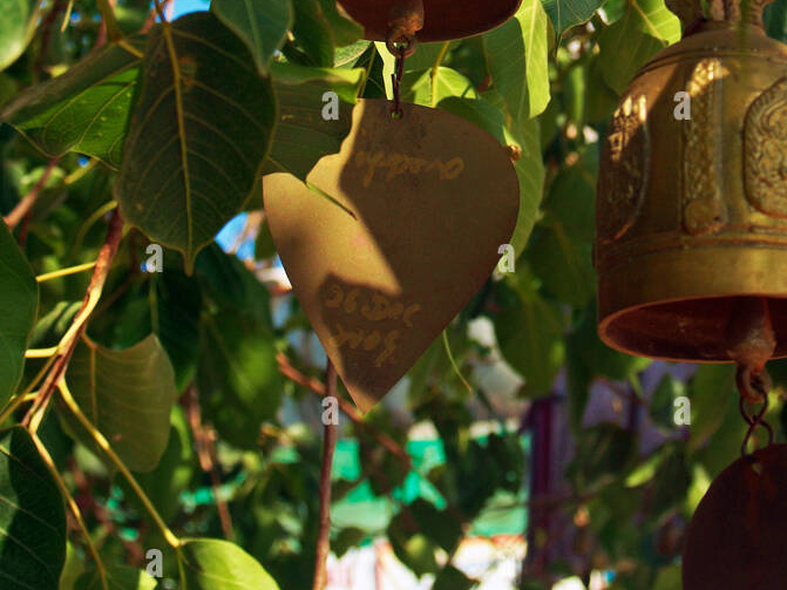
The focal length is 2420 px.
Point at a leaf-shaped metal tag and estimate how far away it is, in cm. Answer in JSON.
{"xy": [393, 236], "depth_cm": 94.4}
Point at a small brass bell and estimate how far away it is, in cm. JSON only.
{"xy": [727, 189], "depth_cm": 88.6}
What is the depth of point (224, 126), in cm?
85.8
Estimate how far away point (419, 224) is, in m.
0.94
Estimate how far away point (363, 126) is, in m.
0.96
